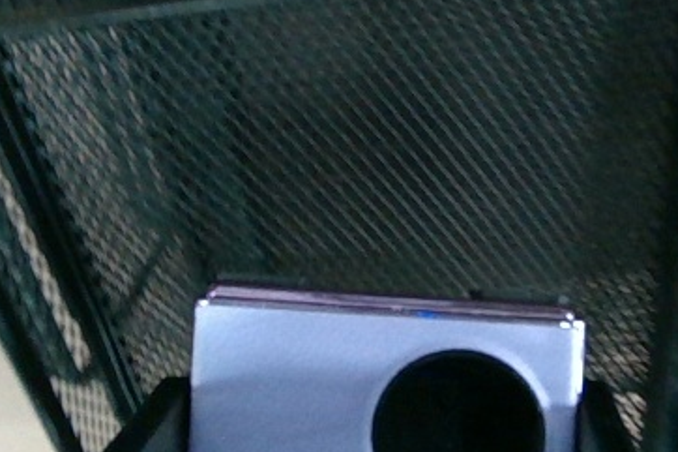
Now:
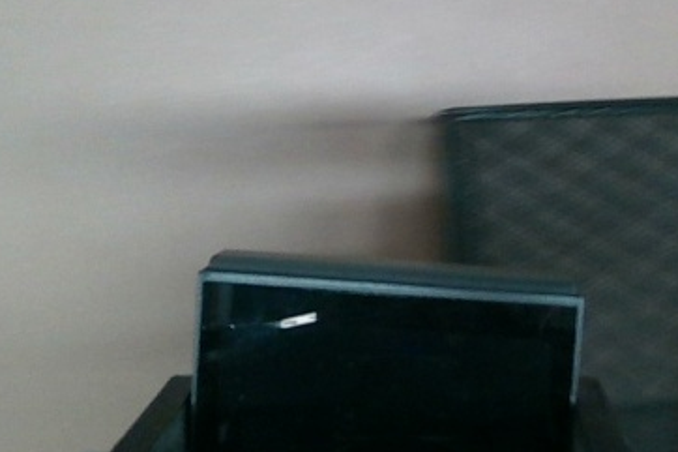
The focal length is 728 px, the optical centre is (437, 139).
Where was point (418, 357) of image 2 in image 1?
moved
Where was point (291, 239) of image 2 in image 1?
out of view
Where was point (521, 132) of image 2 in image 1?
out of view
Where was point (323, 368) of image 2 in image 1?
moved
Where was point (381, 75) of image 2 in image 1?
out of view
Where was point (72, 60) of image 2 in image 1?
out of view
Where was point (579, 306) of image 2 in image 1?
moved
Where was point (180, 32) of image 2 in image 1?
out of view
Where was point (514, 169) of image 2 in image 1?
out of view
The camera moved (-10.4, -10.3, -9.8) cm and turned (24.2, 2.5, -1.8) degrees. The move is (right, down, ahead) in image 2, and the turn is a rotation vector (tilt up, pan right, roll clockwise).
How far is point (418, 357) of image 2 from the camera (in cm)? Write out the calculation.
Match in image 1: it moved, so can't triangulate
Depth ~ 13.2 cm
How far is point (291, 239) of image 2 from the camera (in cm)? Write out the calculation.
Match in image 1: out of view, so can't triangulate
Depth ~ 33.7 cm
